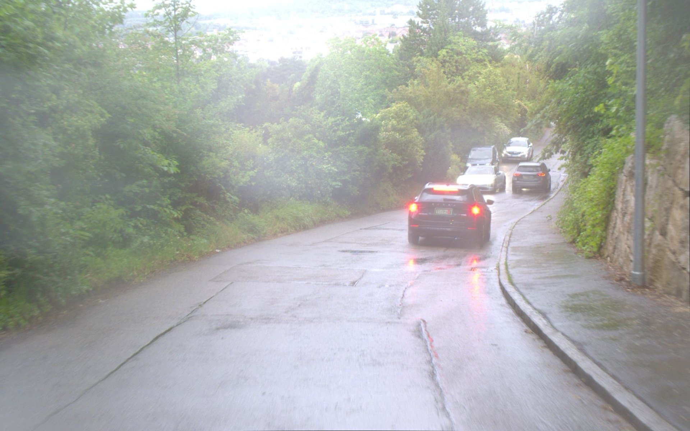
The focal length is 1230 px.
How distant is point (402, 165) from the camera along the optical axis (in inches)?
1803

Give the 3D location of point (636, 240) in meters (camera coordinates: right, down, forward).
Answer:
(4.38, 0.44, 18.37)

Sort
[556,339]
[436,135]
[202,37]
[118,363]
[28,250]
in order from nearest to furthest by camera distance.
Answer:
[118,363]
[556,339]
[28,250]
[202,37]
[436,135]

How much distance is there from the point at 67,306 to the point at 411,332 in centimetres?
415

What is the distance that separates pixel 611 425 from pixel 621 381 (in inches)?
38.9

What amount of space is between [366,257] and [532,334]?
1183cm

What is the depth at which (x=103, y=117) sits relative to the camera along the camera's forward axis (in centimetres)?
2058

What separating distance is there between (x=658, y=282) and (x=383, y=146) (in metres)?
25.9

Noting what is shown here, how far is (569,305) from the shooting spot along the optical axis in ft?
46.7

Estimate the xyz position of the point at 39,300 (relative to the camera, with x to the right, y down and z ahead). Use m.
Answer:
(-3.31, 0.97, 13.45)

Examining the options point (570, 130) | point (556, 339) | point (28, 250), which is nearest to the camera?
point (556, 339)

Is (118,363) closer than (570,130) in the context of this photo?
Yes

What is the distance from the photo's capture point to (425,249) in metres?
27.6

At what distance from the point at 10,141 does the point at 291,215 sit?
1862cm

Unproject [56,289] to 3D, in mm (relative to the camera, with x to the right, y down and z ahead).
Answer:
(-3225, 876, 13871)

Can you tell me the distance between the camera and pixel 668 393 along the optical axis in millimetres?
8185

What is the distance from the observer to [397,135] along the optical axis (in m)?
48.6

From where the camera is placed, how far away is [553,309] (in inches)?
548

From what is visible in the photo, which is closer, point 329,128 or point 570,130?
point 570,130

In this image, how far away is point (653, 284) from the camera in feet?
49.2

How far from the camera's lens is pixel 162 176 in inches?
879

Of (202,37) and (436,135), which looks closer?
(202,37)

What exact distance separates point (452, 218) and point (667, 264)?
12611 mm
